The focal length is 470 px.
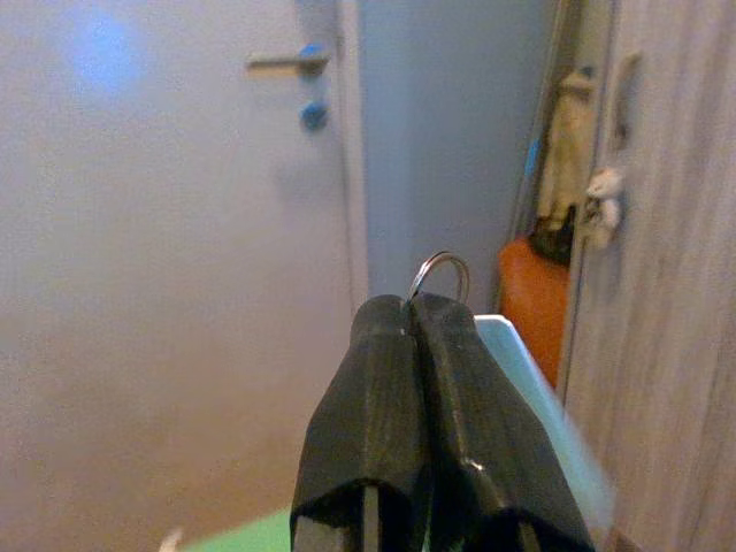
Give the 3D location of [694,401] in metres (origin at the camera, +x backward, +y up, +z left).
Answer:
(-0.633, -0.168, -0.443)

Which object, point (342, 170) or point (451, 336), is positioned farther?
point (342, 170)

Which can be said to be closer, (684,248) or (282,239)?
(684,248)

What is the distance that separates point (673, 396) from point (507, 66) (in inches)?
26.23

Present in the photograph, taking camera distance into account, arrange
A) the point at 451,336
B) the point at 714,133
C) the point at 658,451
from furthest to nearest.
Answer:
the point at 658,451
the point at 714,133
the point at 451,336

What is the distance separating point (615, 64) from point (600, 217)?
8.23 inches

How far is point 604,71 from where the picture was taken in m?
0.648

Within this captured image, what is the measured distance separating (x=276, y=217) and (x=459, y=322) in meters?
0.770

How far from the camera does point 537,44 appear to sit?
938 millimetres

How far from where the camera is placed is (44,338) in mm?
718

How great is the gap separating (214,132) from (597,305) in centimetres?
66.4

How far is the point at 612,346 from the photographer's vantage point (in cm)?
72.6

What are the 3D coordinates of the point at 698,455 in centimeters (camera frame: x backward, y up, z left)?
(-64.1, -24.5, -45.4)

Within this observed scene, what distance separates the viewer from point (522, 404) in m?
0.067

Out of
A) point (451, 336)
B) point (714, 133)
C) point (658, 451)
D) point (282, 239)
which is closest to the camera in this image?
point (451, 336)

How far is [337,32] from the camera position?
0.764 meters

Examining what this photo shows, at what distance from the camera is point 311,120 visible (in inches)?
31.37

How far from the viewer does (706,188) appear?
569mm

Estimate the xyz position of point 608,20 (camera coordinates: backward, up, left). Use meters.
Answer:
(-0.634, 0.355, -0.328)

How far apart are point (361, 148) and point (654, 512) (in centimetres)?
75.9

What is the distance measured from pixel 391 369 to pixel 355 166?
0.813m

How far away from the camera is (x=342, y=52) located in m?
0.774
